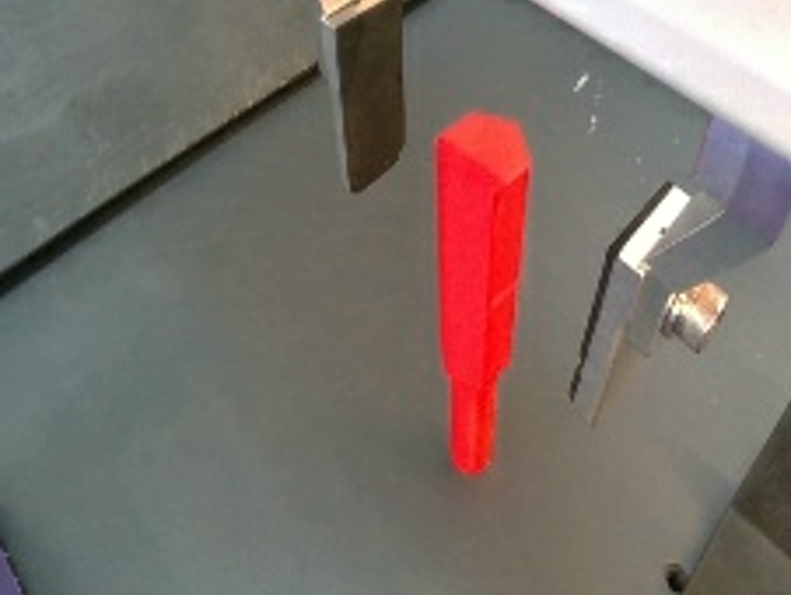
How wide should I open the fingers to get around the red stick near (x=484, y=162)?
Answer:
2 cm
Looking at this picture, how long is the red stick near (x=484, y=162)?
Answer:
10 cm
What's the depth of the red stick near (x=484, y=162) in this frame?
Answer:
12 cm
